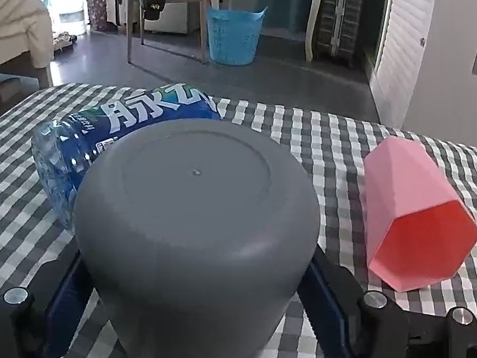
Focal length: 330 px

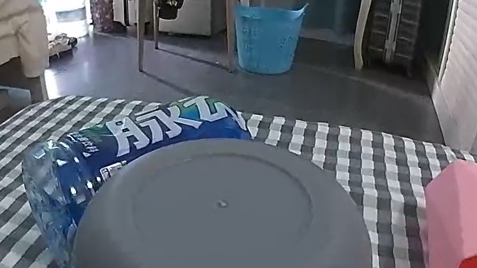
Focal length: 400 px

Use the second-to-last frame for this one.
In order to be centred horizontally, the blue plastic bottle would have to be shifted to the right.
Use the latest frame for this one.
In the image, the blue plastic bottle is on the left.
